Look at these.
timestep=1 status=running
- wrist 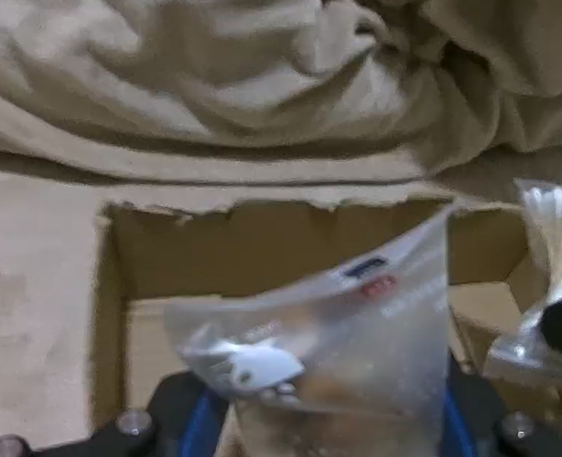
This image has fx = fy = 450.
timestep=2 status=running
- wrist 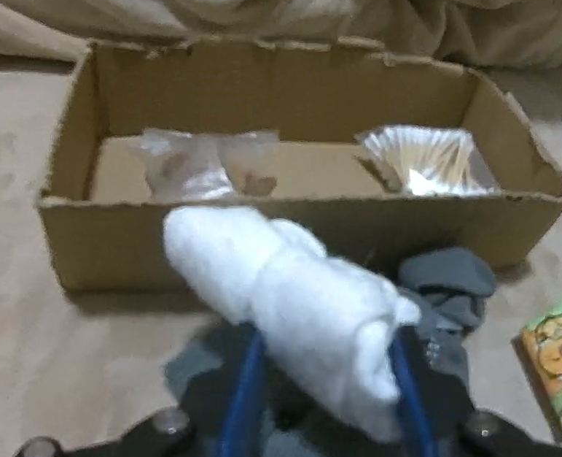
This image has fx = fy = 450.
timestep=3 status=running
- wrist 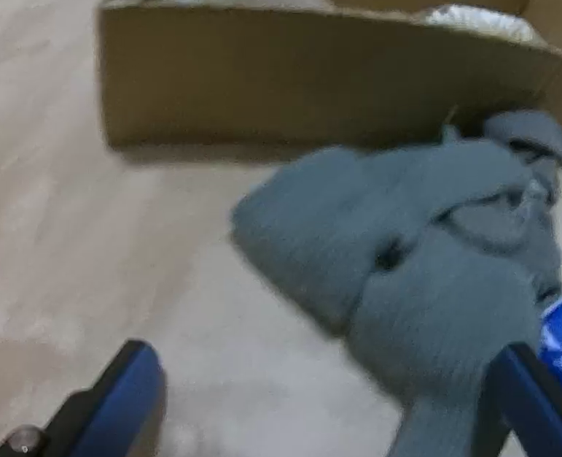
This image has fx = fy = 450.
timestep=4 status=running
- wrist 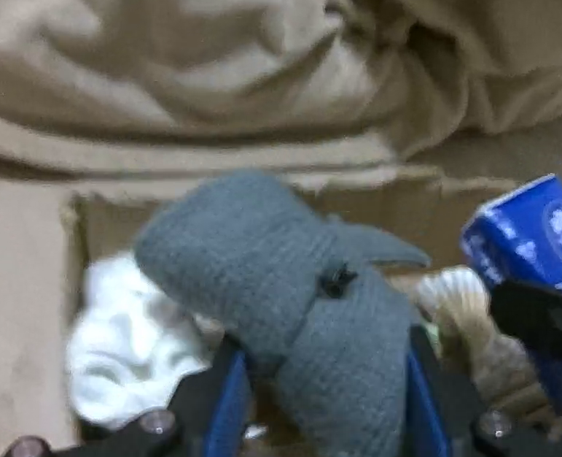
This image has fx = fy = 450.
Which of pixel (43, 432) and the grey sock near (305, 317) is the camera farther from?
pixel (43, 432)

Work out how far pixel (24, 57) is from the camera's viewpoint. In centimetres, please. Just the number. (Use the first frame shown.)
25.4

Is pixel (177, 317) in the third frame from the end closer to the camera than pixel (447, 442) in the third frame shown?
No.

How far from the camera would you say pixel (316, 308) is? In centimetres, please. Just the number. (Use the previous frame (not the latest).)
13.9

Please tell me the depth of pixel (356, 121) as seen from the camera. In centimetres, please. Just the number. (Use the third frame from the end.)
28.5

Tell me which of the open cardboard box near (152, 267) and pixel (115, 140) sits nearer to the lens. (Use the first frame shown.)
open cardboard box near (152, 267)

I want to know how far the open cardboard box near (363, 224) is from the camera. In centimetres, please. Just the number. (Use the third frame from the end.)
17.9

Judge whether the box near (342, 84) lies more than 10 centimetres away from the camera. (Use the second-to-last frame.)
Yes.

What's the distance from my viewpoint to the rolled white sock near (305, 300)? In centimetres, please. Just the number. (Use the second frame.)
11.7

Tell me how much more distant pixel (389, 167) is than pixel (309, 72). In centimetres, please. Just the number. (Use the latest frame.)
5.9

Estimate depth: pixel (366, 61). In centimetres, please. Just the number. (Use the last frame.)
31.4

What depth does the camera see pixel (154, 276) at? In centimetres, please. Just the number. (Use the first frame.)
22.1

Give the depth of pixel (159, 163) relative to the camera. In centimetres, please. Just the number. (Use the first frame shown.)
30.5

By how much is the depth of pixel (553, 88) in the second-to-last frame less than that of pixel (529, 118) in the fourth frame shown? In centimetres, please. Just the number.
25.3

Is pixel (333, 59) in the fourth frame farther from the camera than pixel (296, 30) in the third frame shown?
Yes.

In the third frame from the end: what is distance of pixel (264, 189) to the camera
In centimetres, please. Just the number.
25.4

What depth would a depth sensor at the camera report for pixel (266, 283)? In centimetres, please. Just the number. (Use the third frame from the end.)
12.6

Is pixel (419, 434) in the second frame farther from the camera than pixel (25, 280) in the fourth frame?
No.

